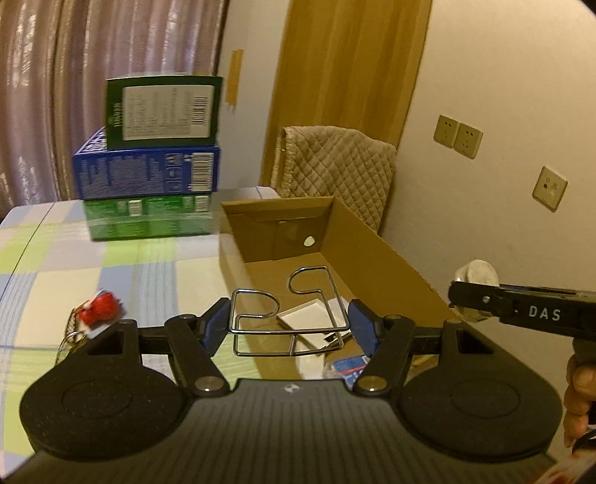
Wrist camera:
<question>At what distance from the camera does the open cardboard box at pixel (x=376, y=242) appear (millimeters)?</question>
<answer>418 millimeters.</answer>
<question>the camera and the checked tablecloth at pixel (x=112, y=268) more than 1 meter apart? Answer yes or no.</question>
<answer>No.</answer>
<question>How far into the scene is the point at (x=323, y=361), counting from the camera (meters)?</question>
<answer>0.348 meters.</answer>
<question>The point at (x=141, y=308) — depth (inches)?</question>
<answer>14.8 inches.</answer>
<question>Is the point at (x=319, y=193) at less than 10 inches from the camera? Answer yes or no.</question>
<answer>No.</answer>
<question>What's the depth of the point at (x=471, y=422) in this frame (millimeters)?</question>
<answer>40 millimeters.</answer>
